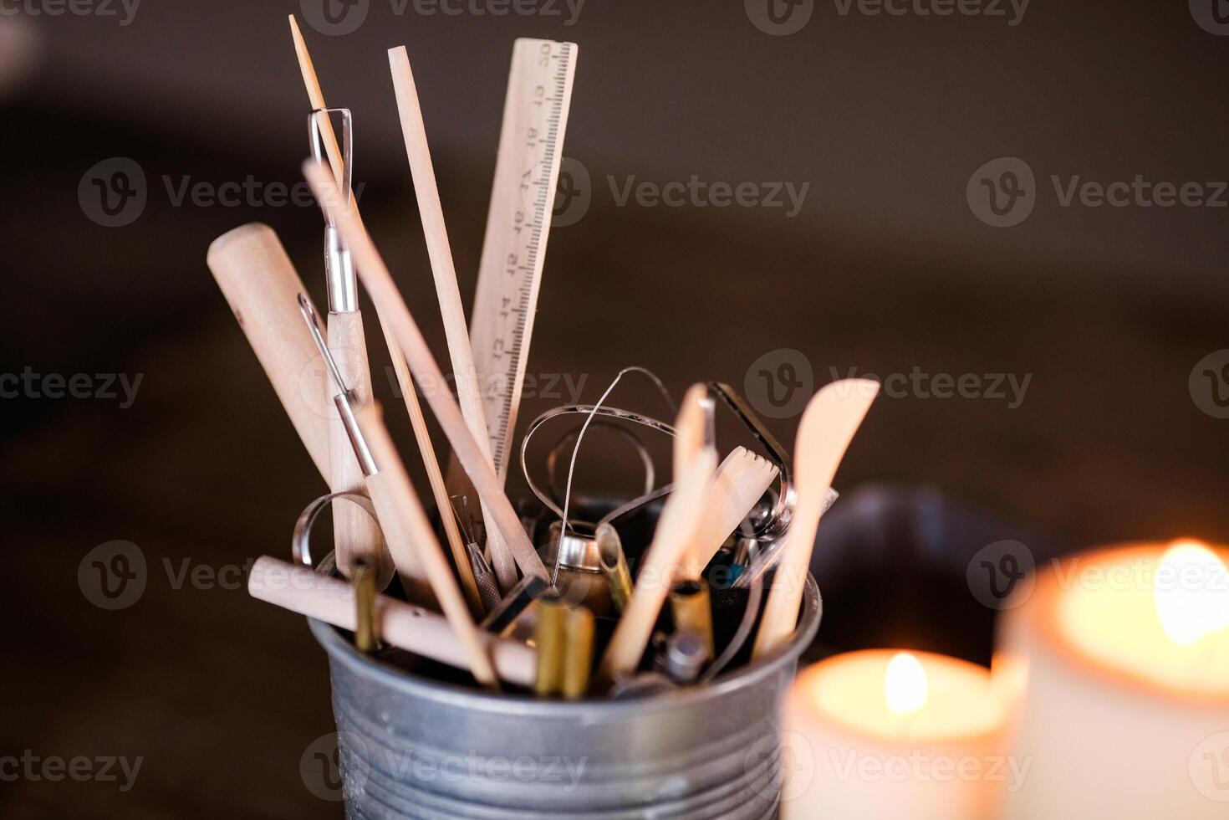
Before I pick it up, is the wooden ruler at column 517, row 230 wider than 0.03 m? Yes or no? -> No.
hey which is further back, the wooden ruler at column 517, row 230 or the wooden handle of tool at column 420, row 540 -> Looks like the wooden ruler.
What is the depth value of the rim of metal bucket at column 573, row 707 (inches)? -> The camera is 13.7 in from the rim of metal bucket at column 573, row 707.
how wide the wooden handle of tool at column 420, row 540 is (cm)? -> Something like 0.9 cm.
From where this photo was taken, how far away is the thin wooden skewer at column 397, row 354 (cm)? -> Somewhere near 43.3 cm.
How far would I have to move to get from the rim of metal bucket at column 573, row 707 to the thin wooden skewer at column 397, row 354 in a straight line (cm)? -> Around 12.0 cm, point to point.
